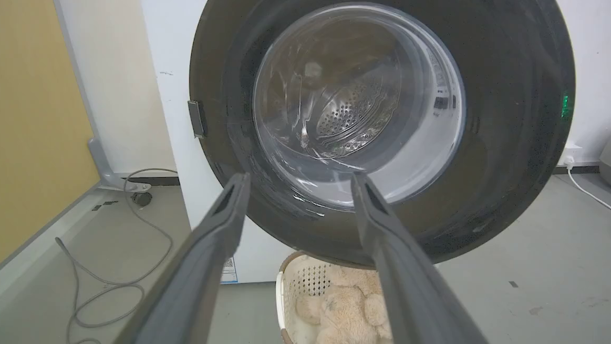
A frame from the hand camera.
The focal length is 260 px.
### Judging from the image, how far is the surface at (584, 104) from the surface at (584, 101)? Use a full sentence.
distance from the surface at (584, 104) to the surface at (584, 101) is roughly 1.4 centimetres

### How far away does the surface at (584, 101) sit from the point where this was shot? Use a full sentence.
The distance between the lens and the surface at (584, 101) is 99.8 centimetres.

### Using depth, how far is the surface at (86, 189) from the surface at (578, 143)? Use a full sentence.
The surface at (86, 189) and the surface at (578, 143) are 207.1 centimetres apart.

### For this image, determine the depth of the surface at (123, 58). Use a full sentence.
Seen from the camera, the surface at (123, 58) lies at a depth of 86.4 centimetres.

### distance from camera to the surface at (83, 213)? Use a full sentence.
The depth of the surface at (83, 213) is 93.2 centimetres.

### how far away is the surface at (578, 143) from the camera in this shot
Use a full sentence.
The surface at (578, 143) appears at a camera distance of 110.5 centimetres.

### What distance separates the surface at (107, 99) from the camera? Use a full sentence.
Seen from the camera, the surface at (107, 99) lies at a depth of 92.6 centimetres.

